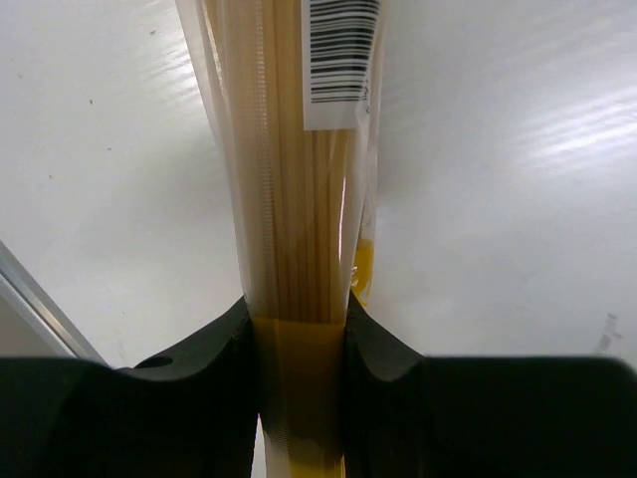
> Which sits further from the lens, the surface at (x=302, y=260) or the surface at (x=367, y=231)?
The surface at (x=367, y=231)
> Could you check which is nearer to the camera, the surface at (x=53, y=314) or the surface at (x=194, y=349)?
The surface at (x=194, y=349)
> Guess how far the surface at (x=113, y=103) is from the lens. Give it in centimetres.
About 15.0 cm
